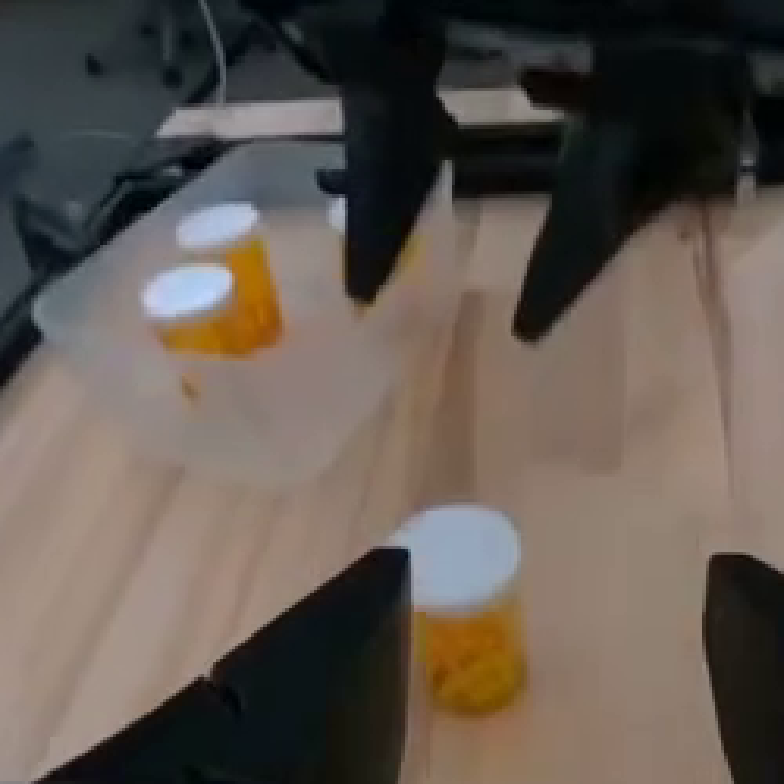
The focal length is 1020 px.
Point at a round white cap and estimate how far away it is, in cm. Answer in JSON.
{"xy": [214, 224], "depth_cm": 53.6}
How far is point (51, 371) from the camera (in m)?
0.57
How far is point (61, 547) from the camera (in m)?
0.46
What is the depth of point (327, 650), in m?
0.08
